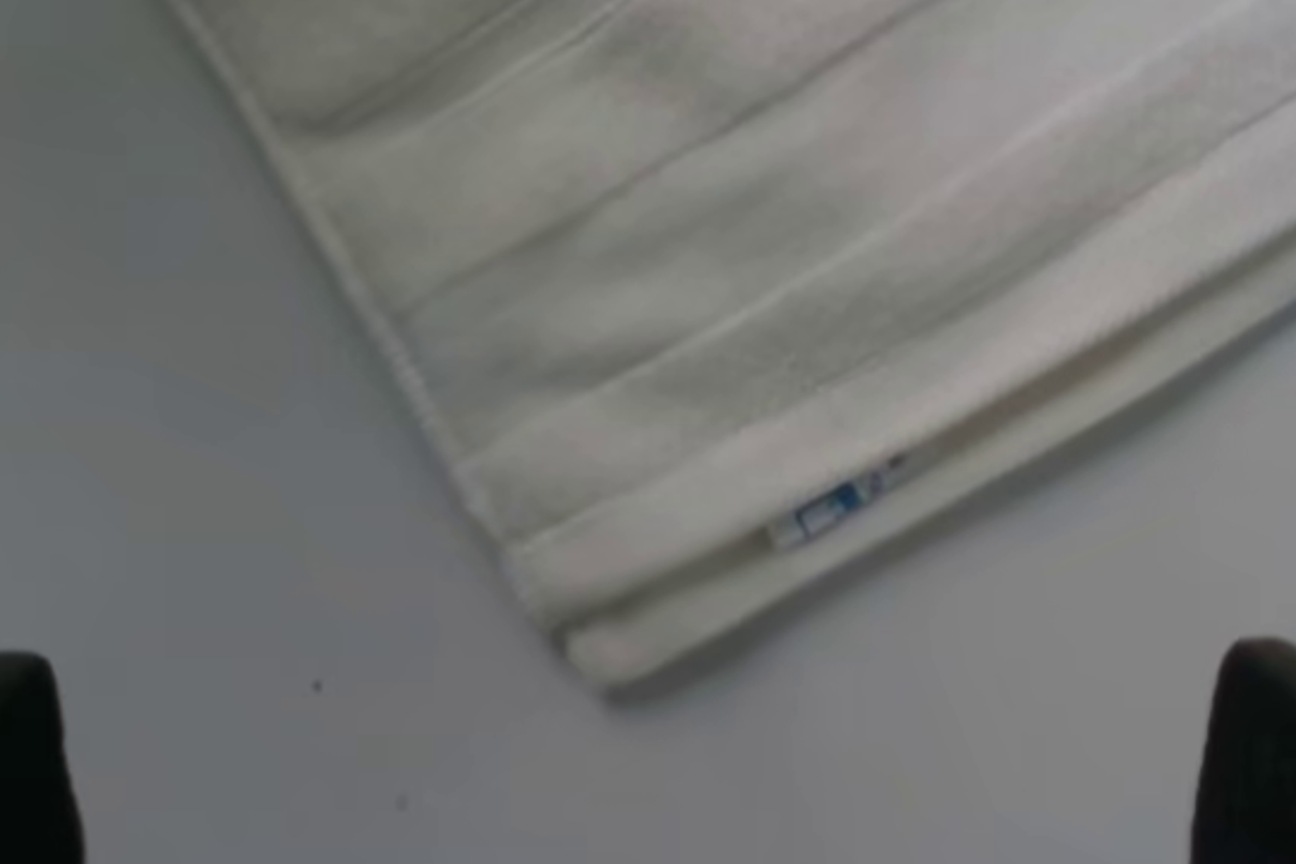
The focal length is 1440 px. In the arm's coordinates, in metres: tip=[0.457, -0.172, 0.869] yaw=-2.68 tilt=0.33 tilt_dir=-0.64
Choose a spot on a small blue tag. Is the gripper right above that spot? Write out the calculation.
Small blue tag: at (825, 510)
Going straight down, the gripper lands at: (729, 415)
Error right in the image ≈ 0.017 m
Error up in the image ≈ -0.017 m
Image right, in the arm's axes = (cos(yaw), sin(yaw)) = (cos(-2.68), sin(-2.68)) = (-0.895, -0.445)
Image up, in the arm's axes = (-sin(yaw), cos(yaw)) = (0.445, -0.895)
Move = error right × image right + error up × image up = 0.017 × (-0.895, -0.445) + (-0.017) × (0.445, -0.895) = (-0.023, 0.008) m
New position = tip + move = (0.457, -0.172) + (-0.023, 0.008) = (0.434, -0.164) m
Length of the move = √((-0.023)² + 0.008²) = 0.024 m
Lined up (within 0.02 m)? 0.024 ≥ 0.02, so no
